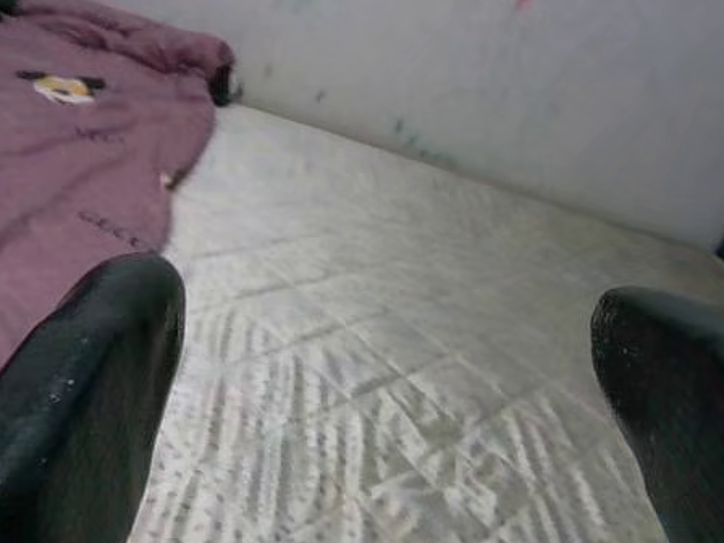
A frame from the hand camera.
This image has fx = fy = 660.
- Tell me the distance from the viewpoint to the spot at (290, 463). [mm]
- ~594 mm
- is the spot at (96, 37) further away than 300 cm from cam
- no
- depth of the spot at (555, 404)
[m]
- ~0.823 m
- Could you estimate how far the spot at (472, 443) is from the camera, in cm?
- ~70.5 cm
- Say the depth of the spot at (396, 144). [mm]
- ~1476 mm
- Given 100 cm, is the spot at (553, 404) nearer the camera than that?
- yes
